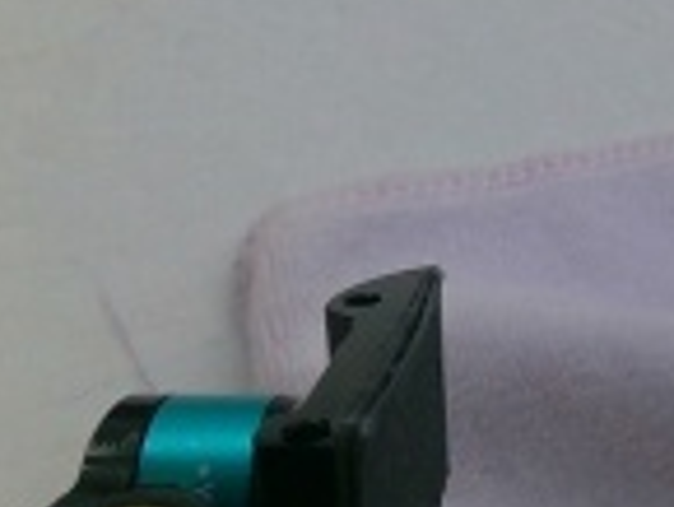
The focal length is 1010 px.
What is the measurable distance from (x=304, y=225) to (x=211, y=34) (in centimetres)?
4.3

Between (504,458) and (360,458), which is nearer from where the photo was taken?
(360,458)

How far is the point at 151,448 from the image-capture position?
3.19 inches

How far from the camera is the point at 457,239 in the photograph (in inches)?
6.11

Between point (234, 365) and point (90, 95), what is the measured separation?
0.055 meters

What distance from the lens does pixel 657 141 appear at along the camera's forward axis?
0.164m

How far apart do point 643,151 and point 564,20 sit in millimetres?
32

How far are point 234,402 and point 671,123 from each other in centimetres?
11.0

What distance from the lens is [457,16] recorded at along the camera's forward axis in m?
0.182

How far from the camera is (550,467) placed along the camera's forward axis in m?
0.133

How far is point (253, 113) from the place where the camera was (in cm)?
17.1

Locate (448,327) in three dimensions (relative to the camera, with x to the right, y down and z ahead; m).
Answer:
(0.016, 0.010, 0.141)

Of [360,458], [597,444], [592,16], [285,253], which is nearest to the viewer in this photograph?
[360,458]

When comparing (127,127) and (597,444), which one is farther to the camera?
(127,127)

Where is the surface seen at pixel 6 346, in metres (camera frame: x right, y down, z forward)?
(-0.043, 0.013, 0.150)

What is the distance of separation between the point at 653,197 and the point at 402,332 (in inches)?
3.31

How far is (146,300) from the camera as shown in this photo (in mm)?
152

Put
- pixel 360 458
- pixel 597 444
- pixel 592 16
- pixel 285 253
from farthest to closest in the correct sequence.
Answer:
pixel 592 16 → pixel 285 253 → pixel 597 444 → pixel 360 458

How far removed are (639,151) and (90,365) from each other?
9.0 centimetres

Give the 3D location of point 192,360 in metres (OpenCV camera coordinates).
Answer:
(-0.019, 0.015, 0.147)

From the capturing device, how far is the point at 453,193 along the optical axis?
6.30 inches

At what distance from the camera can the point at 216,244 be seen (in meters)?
0.157

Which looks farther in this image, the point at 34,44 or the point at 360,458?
the point at 34,44
